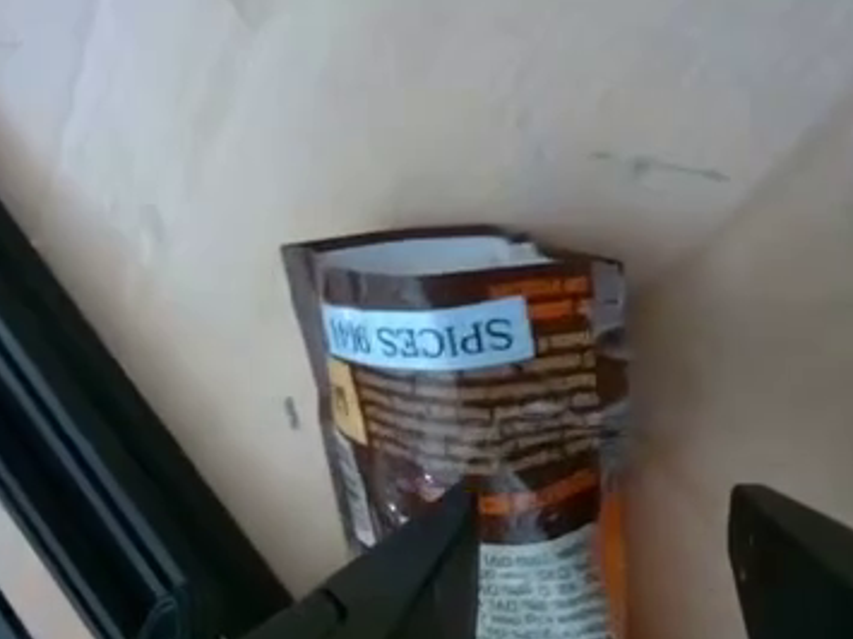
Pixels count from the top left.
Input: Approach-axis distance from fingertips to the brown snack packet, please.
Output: 0.5 inches
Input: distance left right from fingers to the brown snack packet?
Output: Left: 0.8 inches
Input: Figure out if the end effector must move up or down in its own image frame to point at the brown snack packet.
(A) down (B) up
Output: B
